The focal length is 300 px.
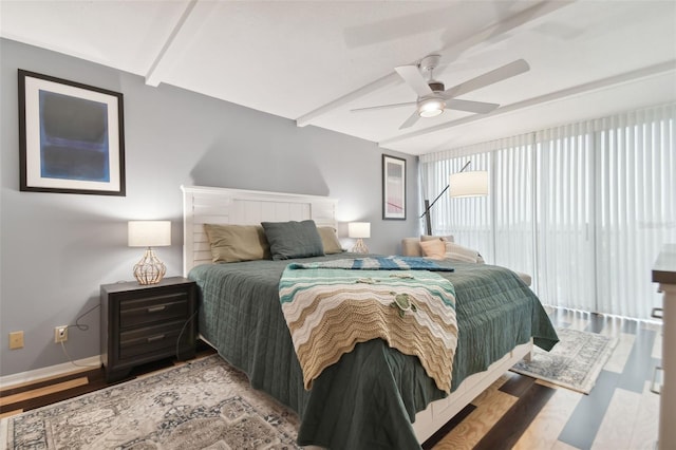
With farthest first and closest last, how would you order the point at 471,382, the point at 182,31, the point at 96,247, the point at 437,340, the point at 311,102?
the point at 311,102, the point at 96,247, the point at 182,31, the point at 471,382, the point at 437,340

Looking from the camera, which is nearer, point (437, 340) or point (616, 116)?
point (437, 340)

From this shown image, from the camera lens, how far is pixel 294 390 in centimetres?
142

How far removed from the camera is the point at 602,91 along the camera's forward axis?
287 cm

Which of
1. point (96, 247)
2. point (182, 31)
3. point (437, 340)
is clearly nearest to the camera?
point (437, 340)

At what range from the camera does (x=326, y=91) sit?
295 centimetres

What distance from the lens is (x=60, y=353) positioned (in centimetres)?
227

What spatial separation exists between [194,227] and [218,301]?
1.01m

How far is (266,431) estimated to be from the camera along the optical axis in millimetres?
1536

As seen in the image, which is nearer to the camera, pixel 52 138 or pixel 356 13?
pixel 356 13

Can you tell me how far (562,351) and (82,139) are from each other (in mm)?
4305

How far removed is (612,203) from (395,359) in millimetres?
3946

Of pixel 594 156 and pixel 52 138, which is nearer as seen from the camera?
pixel 52 138

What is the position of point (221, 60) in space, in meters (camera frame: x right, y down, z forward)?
(-0.94, -1.33, 2.41)

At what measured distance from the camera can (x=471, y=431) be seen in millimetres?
1546

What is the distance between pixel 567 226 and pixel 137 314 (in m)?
4.80

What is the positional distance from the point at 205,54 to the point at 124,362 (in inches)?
93.3

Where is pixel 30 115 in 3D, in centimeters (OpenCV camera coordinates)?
(-224, -80, 217)

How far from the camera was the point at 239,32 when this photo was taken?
6.75ft

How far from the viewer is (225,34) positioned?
208cm

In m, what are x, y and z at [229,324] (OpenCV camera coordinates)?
(-0.73, 0.67, 2.01)

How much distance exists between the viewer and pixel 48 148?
223 centimetres

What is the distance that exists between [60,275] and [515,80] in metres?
4.17
